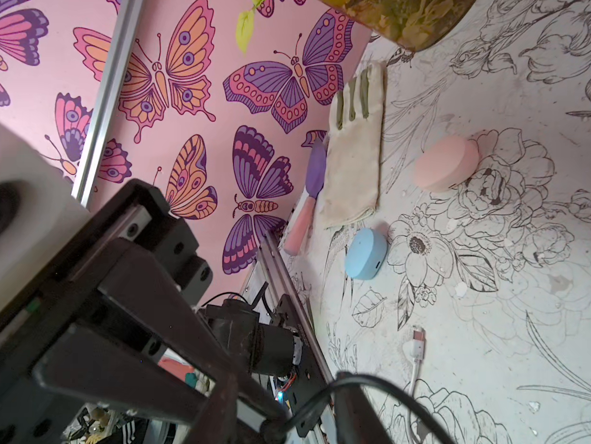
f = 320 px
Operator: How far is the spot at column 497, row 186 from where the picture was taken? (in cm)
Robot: 27.9 centimetres
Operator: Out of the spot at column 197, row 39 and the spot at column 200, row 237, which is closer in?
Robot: The spot at column 197, row 39
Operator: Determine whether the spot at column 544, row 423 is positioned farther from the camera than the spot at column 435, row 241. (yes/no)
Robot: No
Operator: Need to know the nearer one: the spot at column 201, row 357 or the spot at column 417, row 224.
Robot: The spot at column 201, row 357
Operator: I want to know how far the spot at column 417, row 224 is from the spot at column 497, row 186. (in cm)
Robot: 8.7 centimetres
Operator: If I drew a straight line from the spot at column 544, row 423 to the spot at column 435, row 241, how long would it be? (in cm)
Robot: 14.9 centimetres
